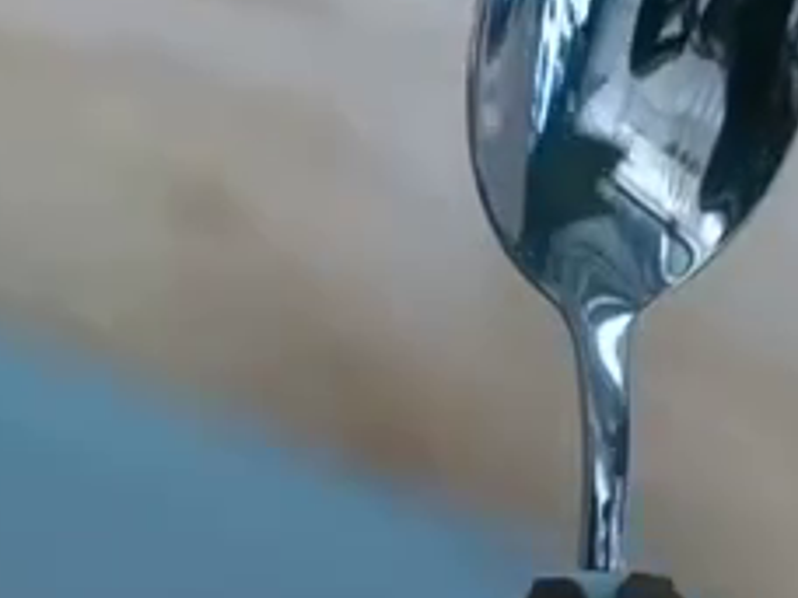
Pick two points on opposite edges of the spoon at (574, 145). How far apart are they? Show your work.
Real size ≈ 2.9 cm
Endpoints: (472, 115), (757, 199)
Apparent size = √((757 - 472)² + (199 - 115)²) = 297 px
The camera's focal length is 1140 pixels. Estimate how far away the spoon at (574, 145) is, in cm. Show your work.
Distance from the camera = focal length × real size / apparent size = 1140 × 2.9 / 297 = 11.1 cm
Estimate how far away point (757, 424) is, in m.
0.158
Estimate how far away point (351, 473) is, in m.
0.158
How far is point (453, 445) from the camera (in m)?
0.158
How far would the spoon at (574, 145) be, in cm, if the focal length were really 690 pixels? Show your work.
Distance from the camera = focal length × real size / apparent size = 690 × 2.9 / 297 = 6.7 cm
